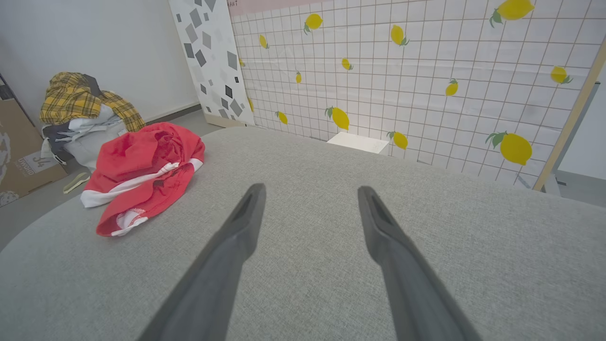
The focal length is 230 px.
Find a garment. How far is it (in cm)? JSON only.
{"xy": [141, 165], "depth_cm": 33.4}
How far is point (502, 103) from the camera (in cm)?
62.9
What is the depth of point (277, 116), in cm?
121.1
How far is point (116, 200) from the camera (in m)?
0.313
